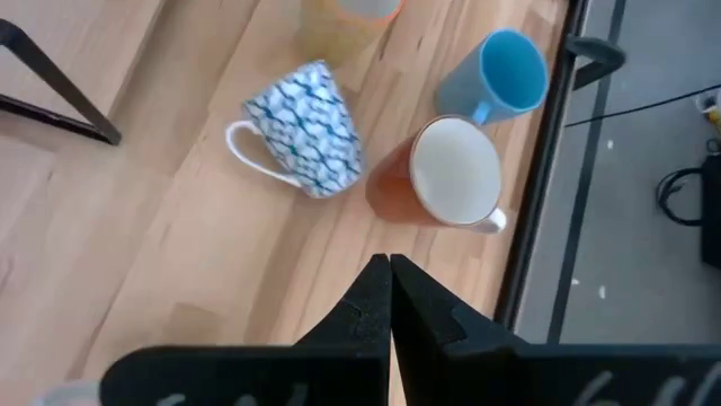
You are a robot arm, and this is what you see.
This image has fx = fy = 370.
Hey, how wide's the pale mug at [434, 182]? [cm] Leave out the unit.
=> 11.0
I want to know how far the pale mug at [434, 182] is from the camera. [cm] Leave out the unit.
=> 30.1
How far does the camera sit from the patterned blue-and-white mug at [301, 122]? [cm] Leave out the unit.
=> 28.7
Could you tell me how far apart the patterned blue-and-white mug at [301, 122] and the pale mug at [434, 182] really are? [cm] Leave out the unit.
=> 11.7
